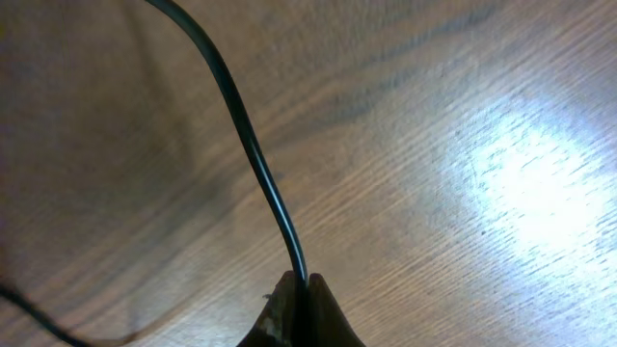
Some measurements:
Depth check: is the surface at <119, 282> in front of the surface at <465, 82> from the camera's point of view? No.
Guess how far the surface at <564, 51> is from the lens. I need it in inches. 4.5 inches.
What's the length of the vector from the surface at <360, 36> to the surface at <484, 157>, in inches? 2.8 inches.
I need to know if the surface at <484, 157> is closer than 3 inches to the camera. No.
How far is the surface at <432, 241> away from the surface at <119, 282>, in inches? 5.7 inches.
